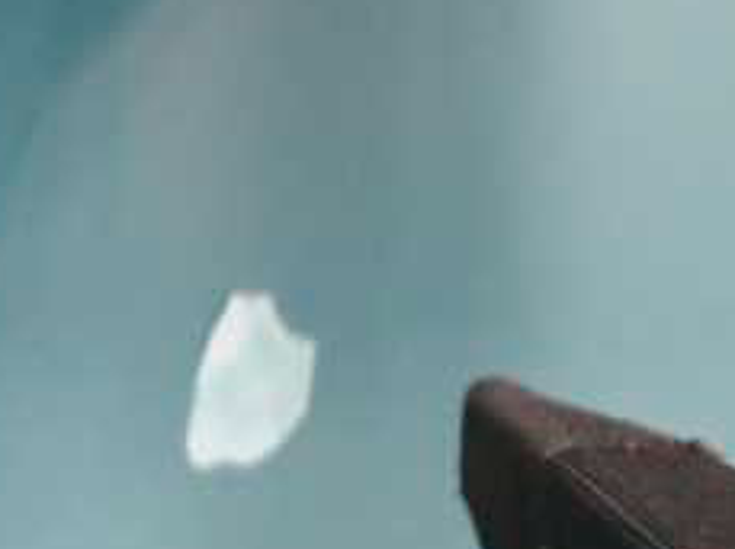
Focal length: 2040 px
Distance of the small pale scrap seen at (x=245, y=383) from the lens?
a: 14.0in
b: 8.2in
b: 8.2in
Can I get the width of the small pale scrap seen at (x=245, y=383)?
0.5in
What is the longest dimension of the small pale scrap seen at (x=245, y=383)?
0.7in
